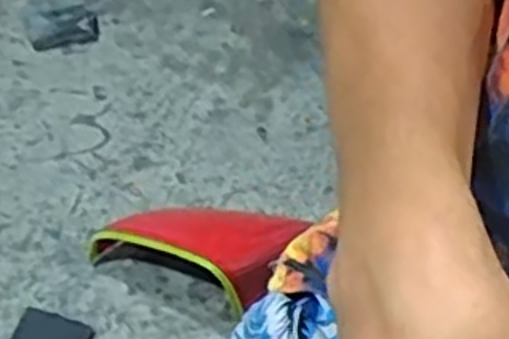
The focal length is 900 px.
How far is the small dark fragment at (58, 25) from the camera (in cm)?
103.9
